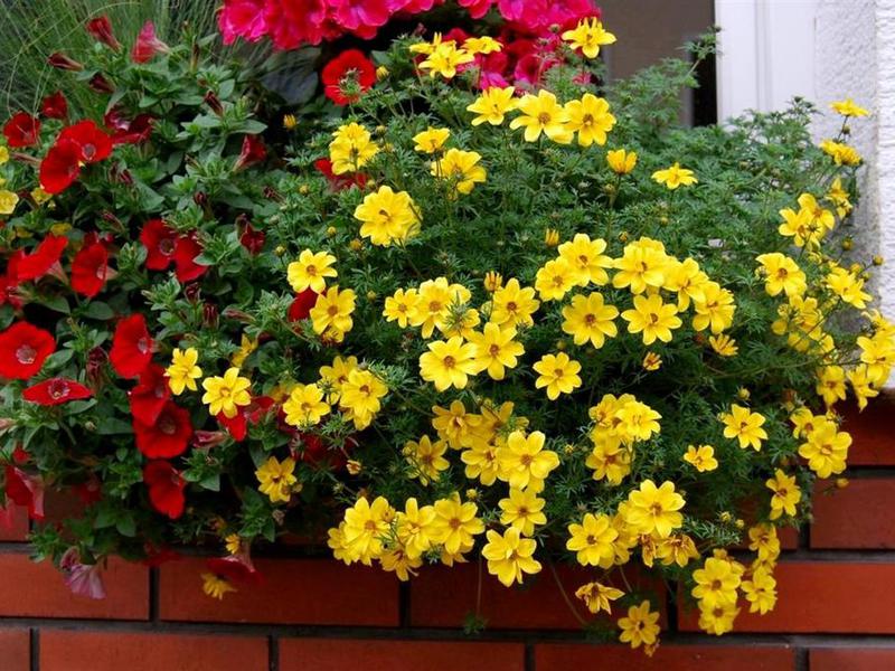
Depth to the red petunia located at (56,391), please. 1.34 m
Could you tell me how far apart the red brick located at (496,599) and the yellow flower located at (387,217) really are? 0.40 m
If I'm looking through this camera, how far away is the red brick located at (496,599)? 1.53 m
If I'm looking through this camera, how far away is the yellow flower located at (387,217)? 1.34 m
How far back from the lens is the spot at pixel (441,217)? 1.38 m
